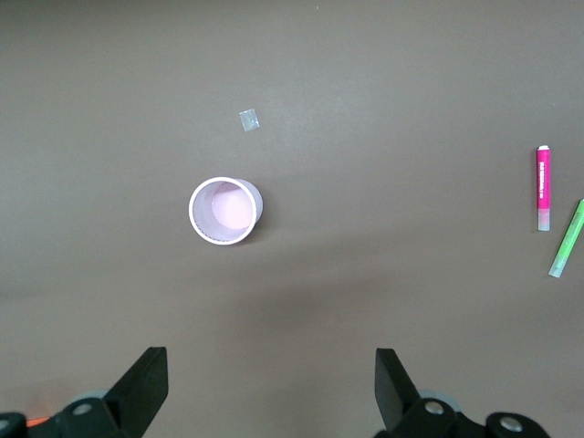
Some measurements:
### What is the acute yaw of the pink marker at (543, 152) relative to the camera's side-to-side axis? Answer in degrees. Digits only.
83

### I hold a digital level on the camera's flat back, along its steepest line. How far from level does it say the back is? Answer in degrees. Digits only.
7

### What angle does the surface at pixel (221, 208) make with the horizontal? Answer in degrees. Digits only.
2

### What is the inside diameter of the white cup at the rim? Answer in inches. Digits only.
3

